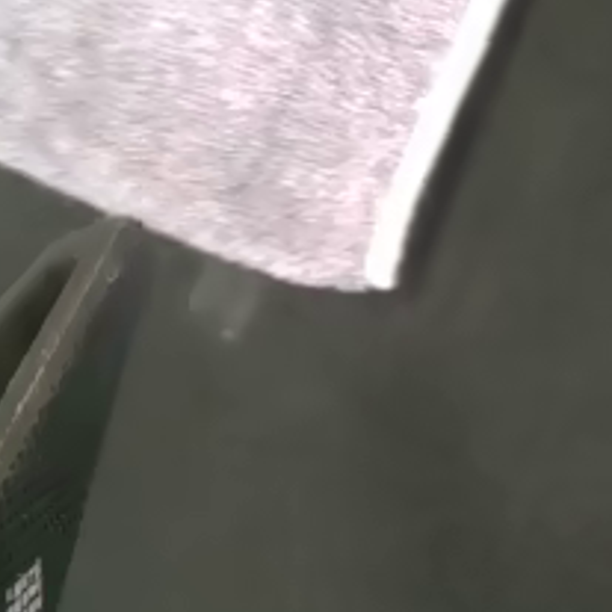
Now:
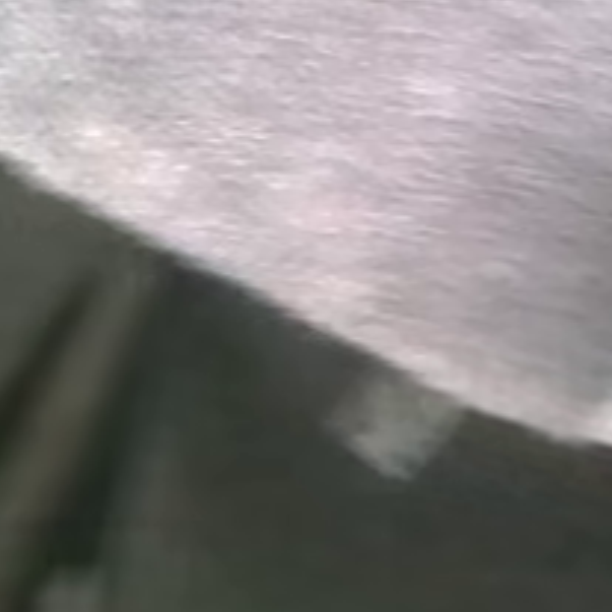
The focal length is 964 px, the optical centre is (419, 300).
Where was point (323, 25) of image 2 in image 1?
[165, 67]
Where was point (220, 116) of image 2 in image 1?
[121, 124]
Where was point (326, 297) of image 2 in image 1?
[194, 218]
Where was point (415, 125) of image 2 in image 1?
[221, 111]
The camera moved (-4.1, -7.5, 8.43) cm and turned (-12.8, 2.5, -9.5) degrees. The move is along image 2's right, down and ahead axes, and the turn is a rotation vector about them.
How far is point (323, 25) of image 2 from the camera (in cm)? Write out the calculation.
Match in image 1: (165, 67)
Lens distortion: small
With the camera's turn undone = (165, 67) rotated by (12.8, -2.5, 9.5) degrees = (160, -230)
Shift in y = -230 - 25 = -255 px
Pixels from centre = -230 - 300 = -530 px
Depth = (focal length * move down - pixels from centre * move ahead) / shift = (964 * (-7.5) - (-530) * 8.43) / (-255) = (-7230 - (-4467.9)) / (-255) = -2762.1 / (-255) = 10.8 cm
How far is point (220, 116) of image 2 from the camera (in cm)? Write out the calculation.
Match in image 1: (121, 124)
Lens distortion: small
With the camera's turn undone = (121, 124) rotated by (12.8, -2.5, 9.5) degrees = (105, -172)
Shift in y = -172 - 116 = -288 px
Pixels from centre = -172 - 300 = -472 px
Depth = (focal length * move down - pixels from centre * move ahead) / shift = (964 * (-7.5) - (-472) * 8.43) / (-288) = (-7230 - (-3978.96)) / (-288) = -3251.04 / (-288) = 11.3 cm
